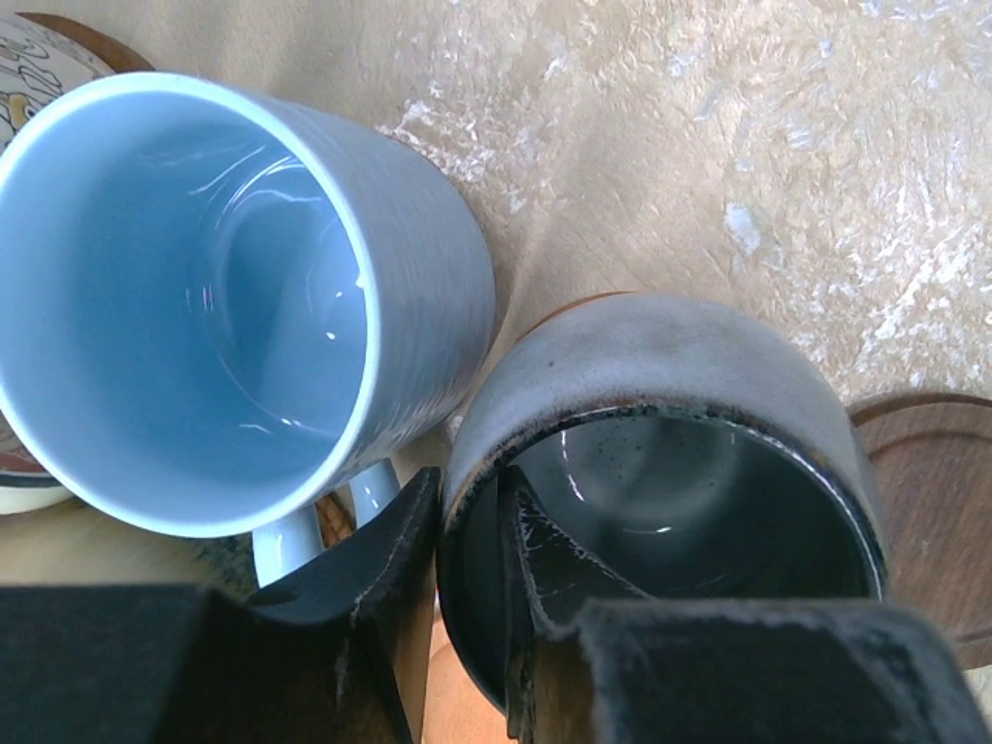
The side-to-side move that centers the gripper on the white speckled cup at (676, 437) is 61 millimetres right.
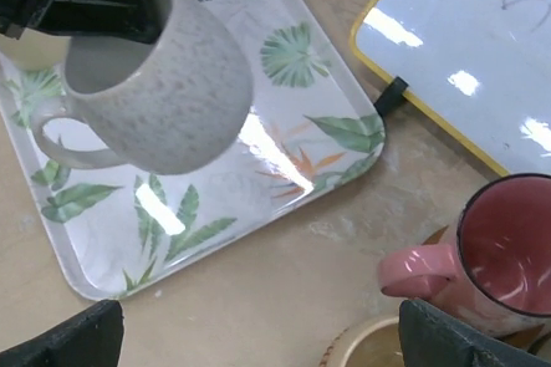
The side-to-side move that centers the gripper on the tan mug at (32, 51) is 223 millimetres left.
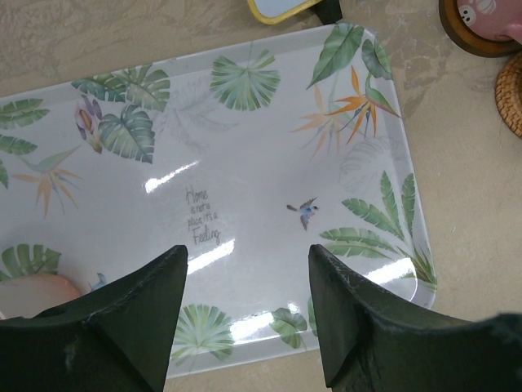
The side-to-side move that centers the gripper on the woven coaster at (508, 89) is 256 millimetres right.
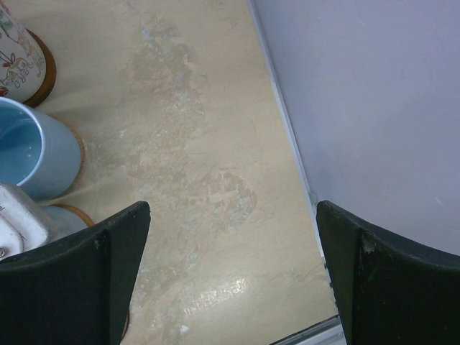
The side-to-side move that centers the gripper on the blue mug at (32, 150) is 234 millimetres left.
